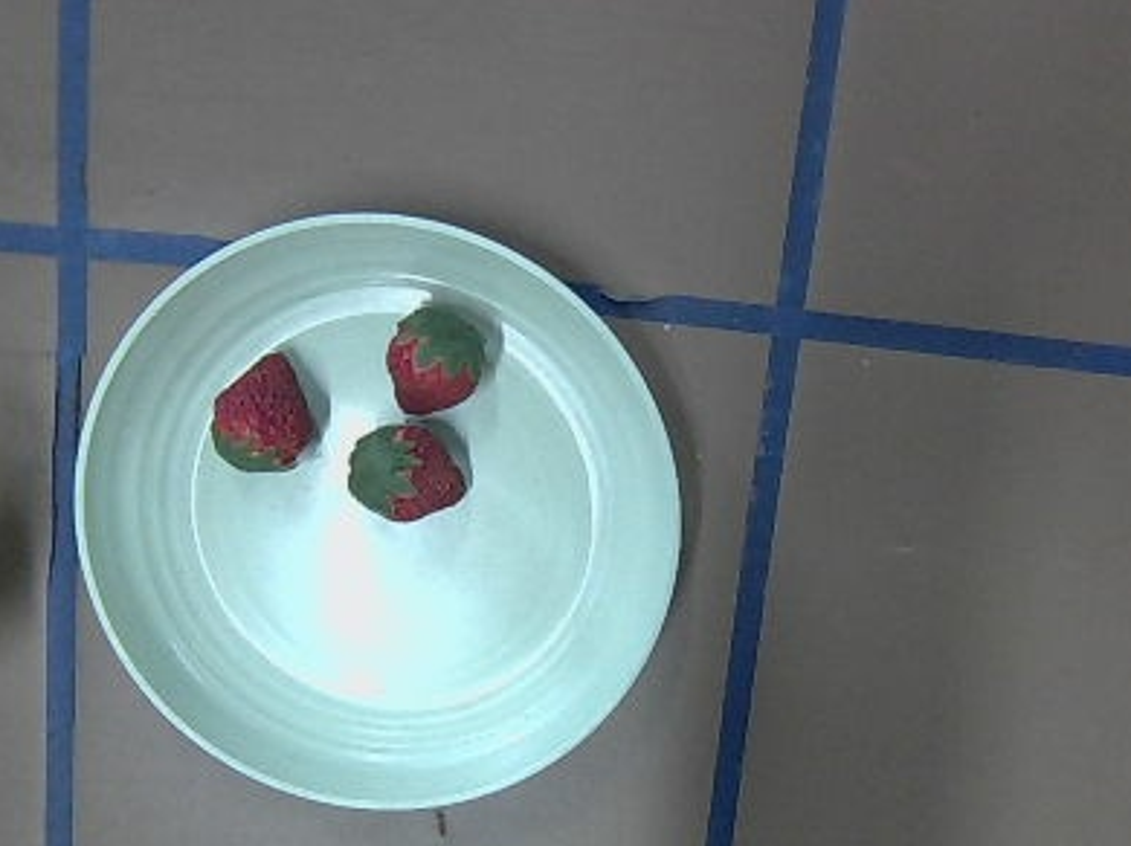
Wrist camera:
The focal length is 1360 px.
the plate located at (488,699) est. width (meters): 0.20
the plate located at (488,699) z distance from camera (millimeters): 477
